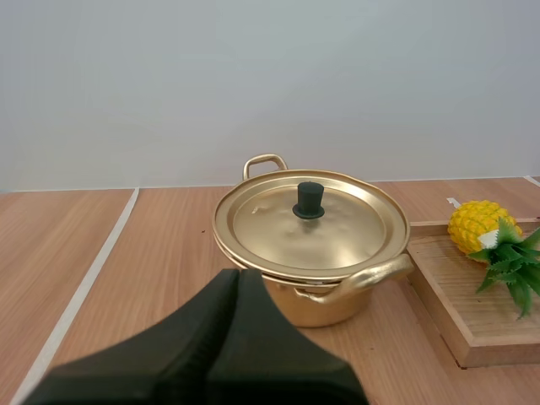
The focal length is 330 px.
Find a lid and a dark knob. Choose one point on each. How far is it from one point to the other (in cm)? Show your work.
Lid: at (305, 225), depth ≈ 27.1 cm
Dark knob: at (308, 208), depth ≈ 27.8 cm
Difference in the image plane ≈ 1.4 cm
Depth difference = 27.8 − 27.1 = 0.7 cm
Straight-line distance = √(difference in the image plane² + depth difference²) = √(1.4² + 0.7²) = 1.6 cm
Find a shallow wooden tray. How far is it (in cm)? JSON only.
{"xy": [483, 332], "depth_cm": 26.1}
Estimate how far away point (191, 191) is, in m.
0.481
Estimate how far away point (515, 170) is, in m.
0.525
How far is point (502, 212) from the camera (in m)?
0.311
